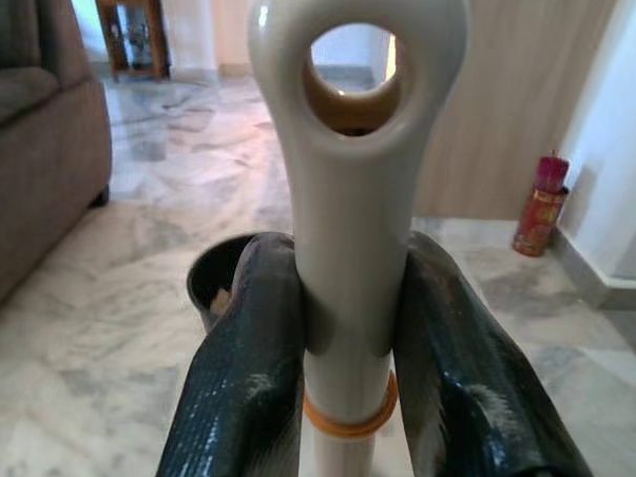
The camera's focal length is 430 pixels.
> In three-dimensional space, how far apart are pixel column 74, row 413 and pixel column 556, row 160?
About 1332 mm apart.
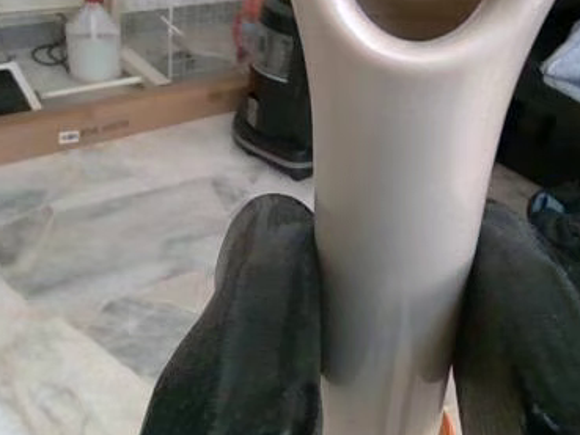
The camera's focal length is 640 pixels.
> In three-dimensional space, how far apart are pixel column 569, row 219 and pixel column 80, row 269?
About 904 mm apart.
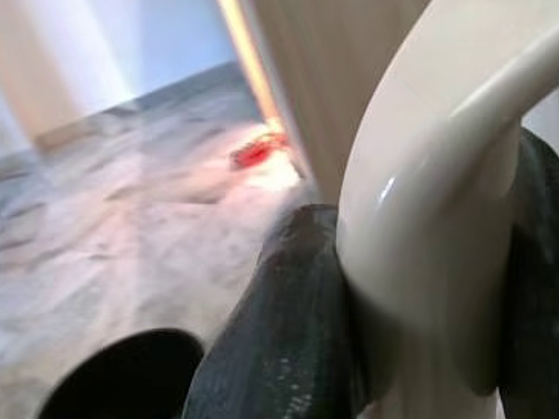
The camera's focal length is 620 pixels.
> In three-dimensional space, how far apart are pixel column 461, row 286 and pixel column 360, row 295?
About 13 mm apart.
